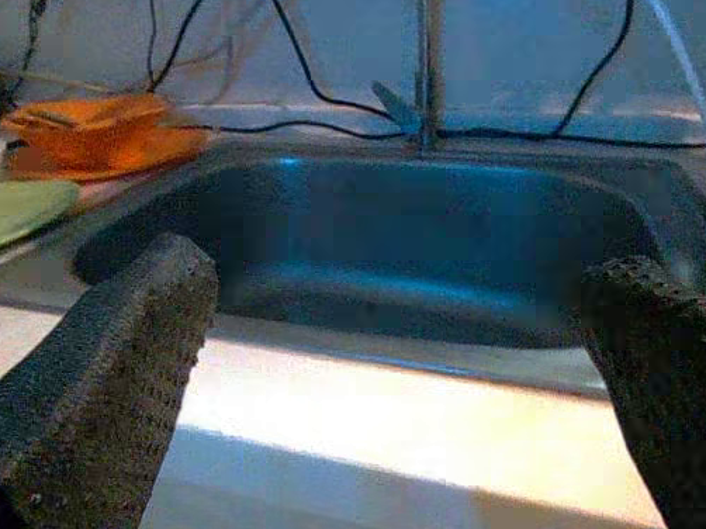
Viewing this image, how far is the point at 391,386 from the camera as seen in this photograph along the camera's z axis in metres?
0.26

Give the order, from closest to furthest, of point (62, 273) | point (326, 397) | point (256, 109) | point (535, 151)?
point (326, 397)
point (62, 273)
point (535, 151)
point (256, 109)

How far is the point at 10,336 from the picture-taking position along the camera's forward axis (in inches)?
12.57

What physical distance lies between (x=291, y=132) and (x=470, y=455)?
56.8cm

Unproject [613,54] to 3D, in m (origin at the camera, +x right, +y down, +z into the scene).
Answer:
(0.271, -0.219, 0.574)

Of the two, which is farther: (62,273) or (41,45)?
(41,45)

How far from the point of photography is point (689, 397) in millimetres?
74

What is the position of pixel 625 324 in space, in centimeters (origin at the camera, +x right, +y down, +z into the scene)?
(4.2, 0.9, 8.8)

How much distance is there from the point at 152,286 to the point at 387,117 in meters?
0.62

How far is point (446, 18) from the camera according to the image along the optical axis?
1.995 ft

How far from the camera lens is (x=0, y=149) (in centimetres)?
44.9

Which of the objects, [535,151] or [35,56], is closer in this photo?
[535,151]

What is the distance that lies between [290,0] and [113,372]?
2.180 ft

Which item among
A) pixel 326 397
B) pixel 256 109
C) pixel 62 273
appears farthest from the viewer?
pixel 256 109

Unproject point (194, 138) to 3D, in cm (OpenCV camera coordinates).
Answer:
(-18.8, -14.9, 66.1)

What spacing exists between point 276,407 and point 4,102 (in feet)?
2.70

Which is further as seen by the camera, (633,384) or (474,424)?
(474,424)

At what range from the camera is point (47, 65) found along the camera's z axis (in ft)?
2.64

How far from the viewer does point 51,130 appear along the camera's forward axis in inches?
22.19

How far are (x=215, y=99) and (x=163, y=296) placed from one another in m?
0.73

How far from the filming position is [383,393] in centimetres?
26.1

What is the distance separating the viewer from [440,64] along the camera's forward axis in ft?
2.08
